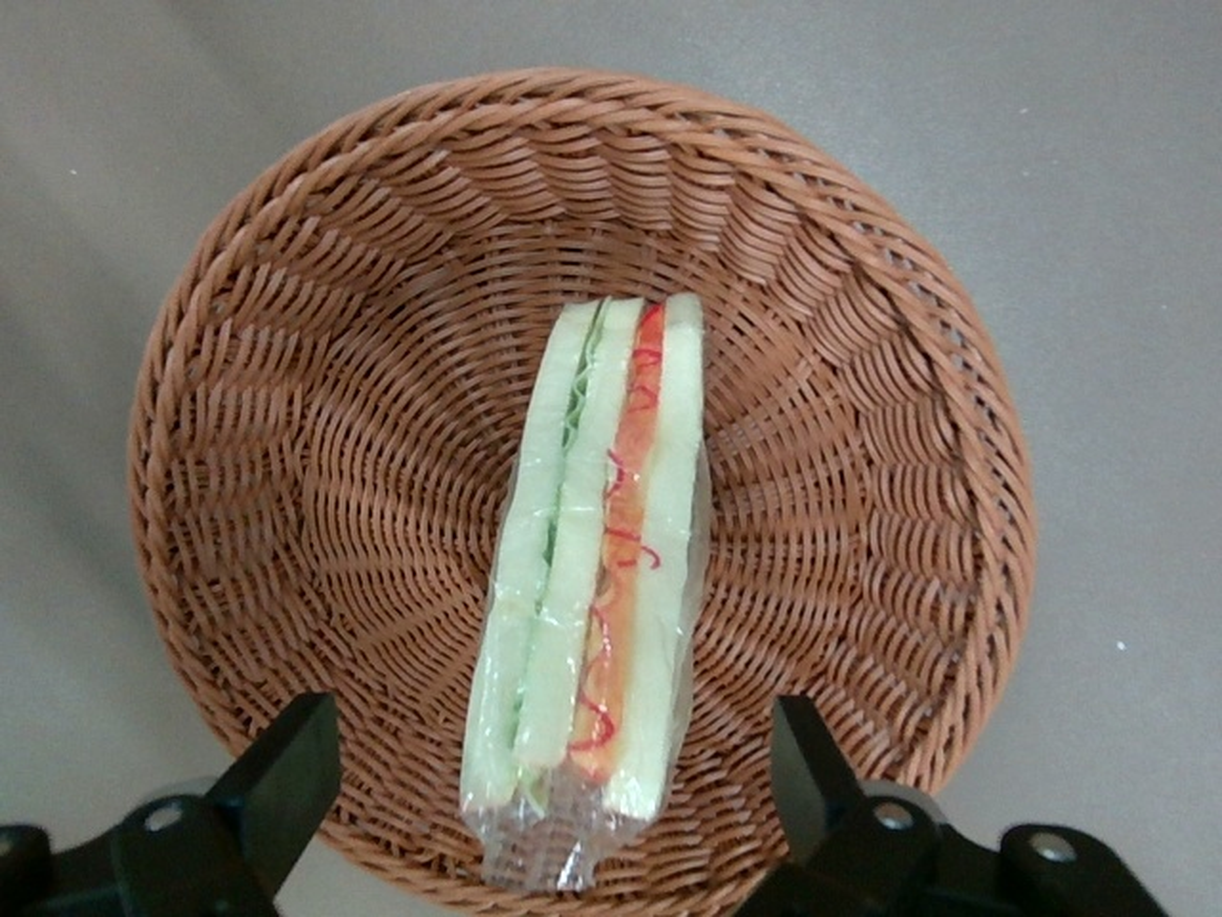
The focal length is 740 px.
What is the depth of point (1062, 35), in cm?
22.7
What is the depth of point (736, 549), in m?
0.26
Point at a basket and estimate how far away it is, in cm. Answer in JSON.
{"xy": [346, 344], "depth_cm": 27.1}
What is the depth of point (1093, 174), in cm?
23.6
